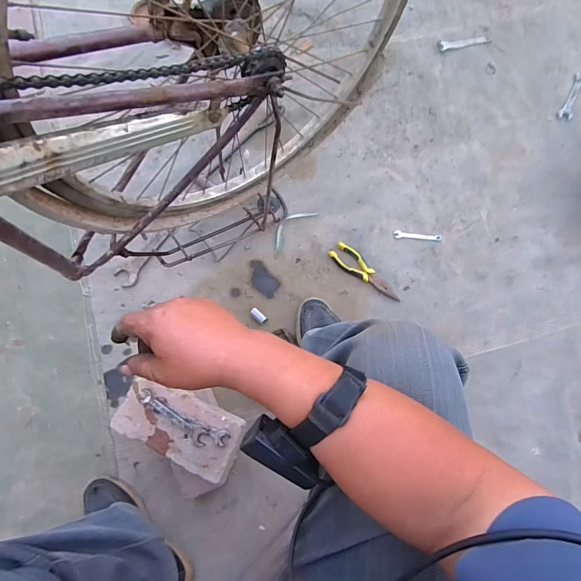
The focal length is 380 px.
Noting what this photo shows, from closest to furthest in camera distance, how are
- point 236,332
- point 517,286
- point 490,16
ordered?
point 236,332 < point 517,286 < point 490,16

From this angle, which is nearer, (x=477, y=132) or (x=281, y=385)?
(x=281, y=385)

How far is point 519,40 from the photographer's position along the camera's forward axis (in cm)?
102.8

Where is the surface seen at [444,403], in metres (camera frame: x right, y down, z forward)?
(0.138, 0.102, 0.339)

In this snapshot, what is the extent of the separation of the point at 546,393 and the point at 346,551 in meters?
0.658

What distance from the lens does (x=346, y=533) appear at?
1.193 feet

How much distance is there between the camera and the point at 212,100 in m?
0.477

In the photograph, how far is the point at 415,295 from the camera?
0.856 meters

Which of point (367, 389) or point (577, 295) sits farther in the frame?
point (577, 295)

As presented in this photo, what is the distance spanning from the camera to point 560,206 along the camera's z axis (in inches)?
35.72

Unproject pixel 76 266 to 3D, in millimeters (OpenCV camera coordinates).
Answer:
(-376, -41, 671)

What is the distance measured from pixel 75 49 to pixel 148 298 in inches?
21.69

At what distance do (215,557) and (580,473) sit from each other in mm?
745

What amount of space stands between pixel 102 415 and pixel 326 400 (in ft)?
2.331

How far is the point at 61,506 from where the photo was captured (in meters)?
0.779

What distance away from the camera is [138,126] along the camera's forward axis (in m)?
0.442

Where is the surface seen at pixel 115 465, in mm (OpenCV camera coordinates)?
(-368, 368, 795)

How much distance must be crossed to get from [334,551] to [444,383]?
19.5 cm

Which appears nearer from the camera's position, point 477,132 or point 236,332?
point 236,332

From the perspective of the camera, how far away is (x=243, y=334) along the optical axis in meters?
0.332

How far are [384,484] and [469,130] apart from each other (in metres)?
0.959

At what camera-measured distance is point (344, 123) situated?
97.6 centimetres

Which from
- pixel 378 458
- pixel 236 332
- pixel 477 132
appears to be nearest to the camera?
pixel 378 458
